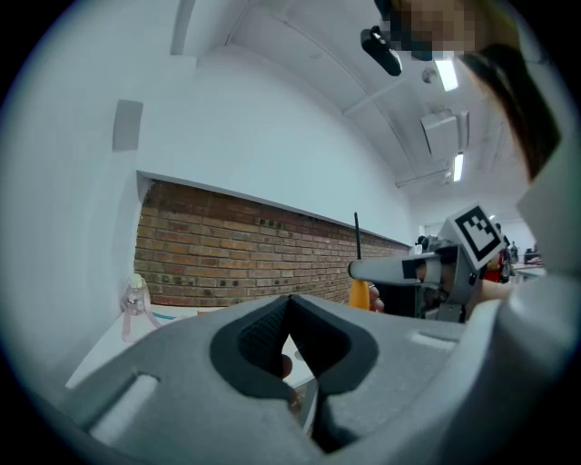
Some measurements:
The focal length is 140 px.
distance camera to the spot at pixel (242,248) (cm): 83.7
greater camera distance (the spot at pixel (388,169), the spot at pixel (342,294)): spot at pixel (388,169)
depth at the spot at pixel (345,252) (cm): 144.7
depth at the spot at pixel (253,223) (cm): 89.3
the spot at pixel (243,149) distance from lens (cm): 73.6
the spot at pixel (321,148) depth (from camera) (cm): 117.8
